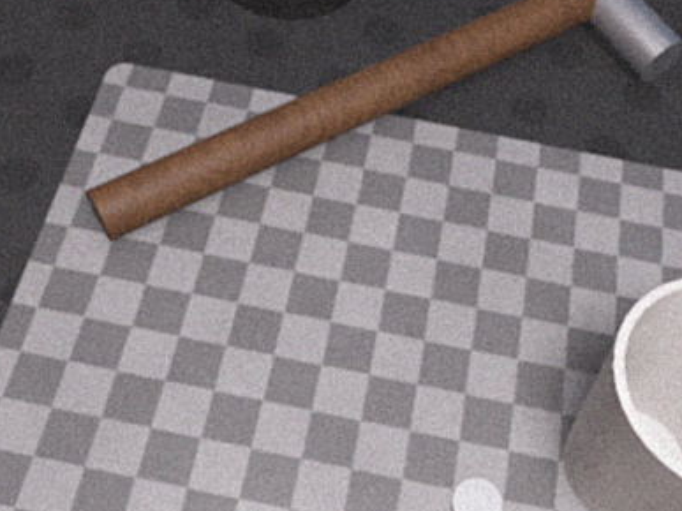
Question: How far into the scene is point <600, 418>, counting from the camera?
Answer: 0.306 m

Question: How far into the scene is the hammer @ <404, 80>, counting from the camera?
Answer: 0.432 m

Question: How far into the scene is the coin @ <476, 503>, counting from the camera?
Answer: 0.356 m

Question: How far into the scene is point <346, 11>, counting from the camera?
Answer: 0.484 m

